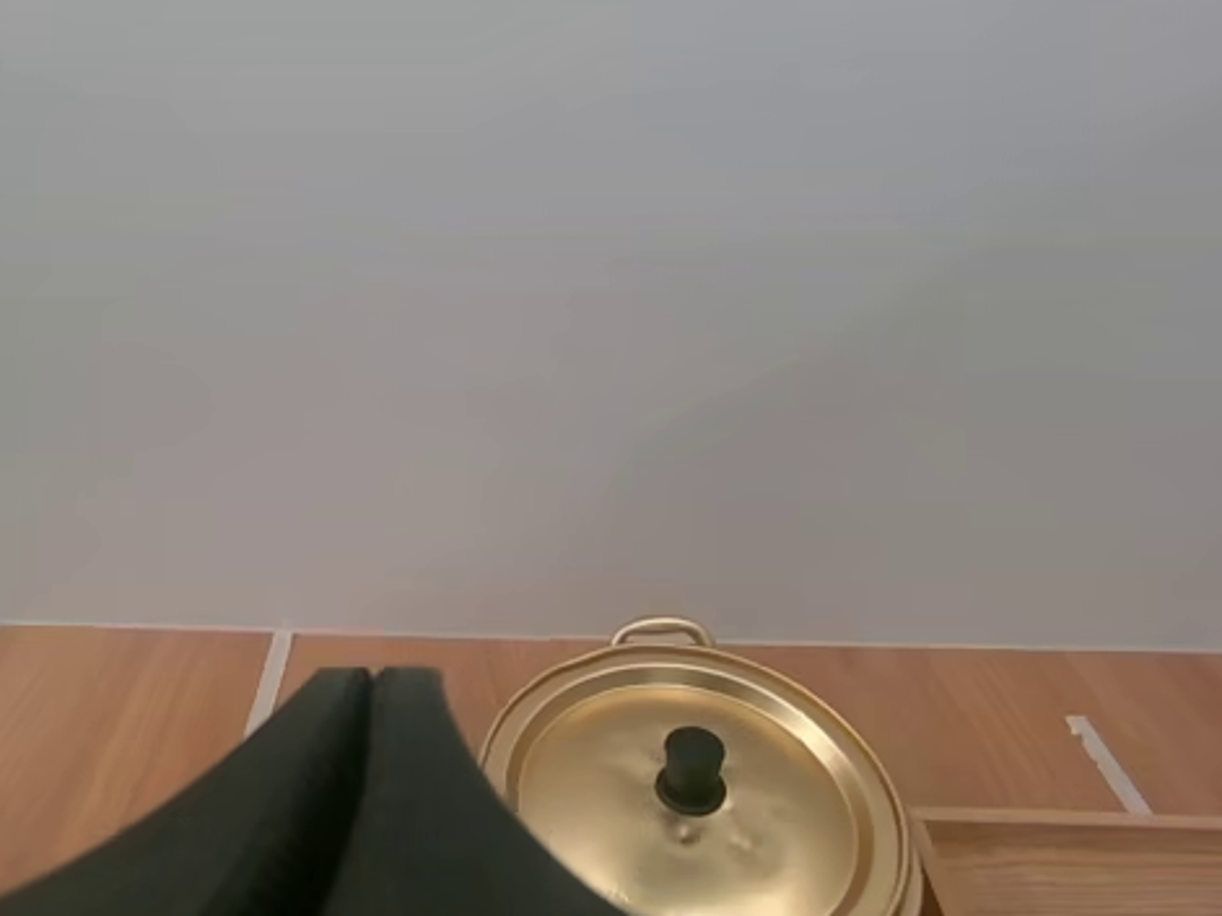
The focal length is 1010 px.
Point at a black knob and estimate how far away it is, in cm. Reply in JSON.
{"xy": [688, 782], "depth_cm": 38.4}
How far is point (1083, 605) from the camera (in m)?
0.589
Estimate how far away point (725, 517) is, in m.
0.569
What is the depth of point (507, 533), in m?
0.579
